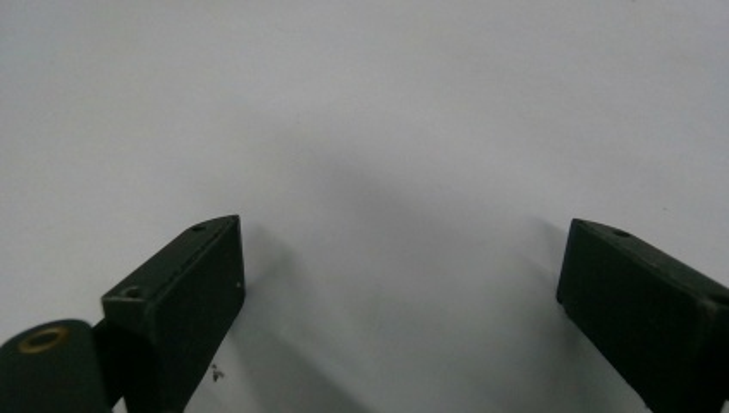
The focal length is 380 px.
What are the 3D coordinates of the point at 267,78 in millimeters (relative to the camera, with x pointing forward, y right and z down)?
(149, -39, -51)

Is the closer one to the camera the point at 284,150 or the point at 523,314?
the point at 523,314

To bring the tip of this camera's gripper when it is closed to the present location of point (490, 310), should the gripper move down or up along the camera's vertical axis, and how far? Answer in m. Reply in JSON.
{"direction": "down", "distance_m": 0.023}

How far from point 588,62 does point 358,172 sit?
10.4 centimetres

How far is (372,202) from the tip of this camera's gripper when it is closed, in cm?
1.5

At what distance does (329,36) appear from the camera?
0.155 metres

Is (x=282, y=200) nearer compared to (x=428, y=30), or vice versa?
(x=282, y=200)

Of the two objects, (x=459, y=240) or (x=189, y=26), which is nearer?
(x=459, y=240)

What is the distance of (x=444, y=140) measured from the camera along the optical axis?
130 millimetres

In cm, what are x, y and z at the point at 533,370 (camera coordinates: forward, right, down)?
(9.9, 4.5, 4.4)

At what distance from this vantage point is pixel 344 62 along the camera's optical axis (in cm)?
15.2

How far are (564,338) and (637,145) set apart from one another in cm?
7.5

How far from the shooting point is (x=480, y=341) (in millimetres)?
104

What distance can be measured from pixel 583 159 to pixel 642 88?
4.5 centimetres

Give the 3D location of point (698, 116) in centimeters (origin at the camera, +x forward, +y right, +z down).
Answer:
(13.3, 12.0, -3.2)

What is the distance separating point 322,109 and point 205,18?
7.3cm

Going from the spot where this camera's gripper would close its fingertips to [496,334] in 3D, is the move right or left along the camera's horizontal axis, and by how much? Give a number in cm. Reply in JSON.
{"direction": "right", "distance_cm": 2.8}

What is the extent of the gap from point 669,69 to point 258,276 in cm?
17.1

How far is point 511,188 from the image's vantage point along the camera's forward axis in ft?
0.398

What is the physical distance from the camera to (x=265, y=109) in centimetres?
14.2

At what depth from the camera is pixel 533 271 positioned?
110 millimetres

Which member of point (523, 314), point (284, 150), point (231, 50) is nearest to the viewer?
point (523, 314)

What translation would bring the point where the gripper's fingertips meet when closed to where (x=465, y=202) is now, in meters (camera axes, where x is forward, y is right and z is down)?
(0.007, 0.023, -0.008)

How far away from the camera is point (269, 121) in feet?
0.458

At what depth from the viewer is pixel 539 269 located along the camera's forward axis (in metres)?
0.110

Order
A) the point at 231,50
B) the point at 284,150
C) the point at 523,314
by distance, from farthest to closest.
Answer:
the point at 231,50 → the point at 284,150 → the point at 523,314

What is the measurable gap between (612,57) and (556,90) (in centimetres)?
3.1
